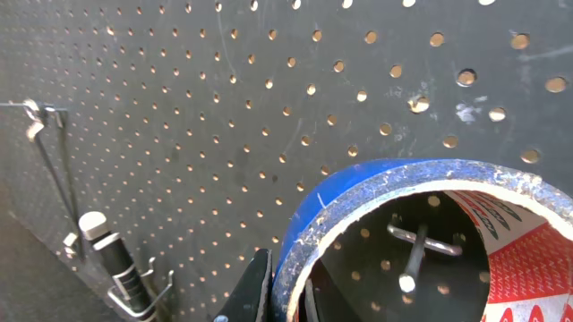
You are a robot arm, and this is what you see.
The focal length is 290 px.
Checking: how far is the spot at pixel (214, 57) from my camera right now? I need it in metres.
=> 0.188 m
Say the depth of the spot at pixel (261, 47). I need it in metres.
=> 0.168 m
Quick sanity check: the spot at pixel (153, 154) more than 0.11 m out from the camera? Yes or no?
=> yes
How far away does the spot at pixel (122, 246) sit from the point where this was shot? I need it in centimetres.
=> 21.1 cm
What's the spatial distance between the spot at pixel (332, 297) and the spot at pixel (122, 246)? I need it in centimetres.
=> 19.5 cm
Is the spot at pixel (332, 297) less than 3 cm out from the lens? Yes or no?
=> no
